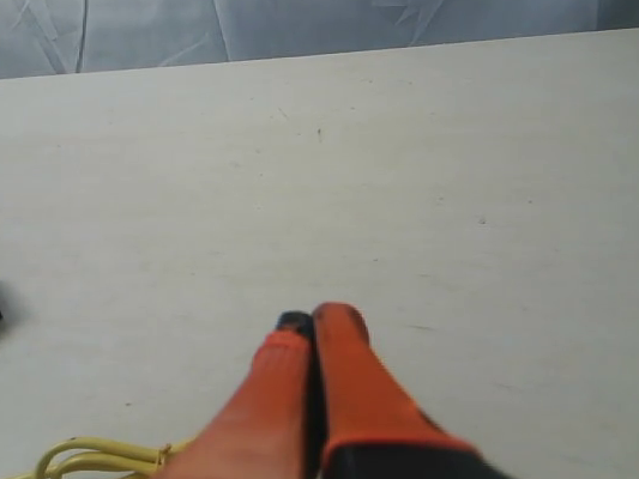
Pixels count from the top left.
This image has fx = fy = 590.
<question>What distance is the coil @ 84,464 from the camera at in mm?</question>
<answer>289mm</answer>
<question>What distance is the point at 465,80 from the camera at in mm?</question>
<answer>575mm</answer>
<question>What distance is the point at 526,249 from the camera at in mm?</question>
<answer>384mm</answer>
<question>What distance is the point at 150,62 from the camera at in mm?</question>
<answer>821mm</answer>
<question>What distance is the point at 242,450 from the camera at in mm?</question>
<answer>72mm</answer>
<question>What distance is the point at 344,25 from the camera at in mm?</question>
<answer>753mm</answer>
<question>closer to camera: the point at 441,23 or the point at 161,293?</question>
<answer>the point at 161,293</answer>
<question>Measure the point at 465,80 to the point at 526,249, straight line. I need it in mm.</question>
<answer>251mm</answer>
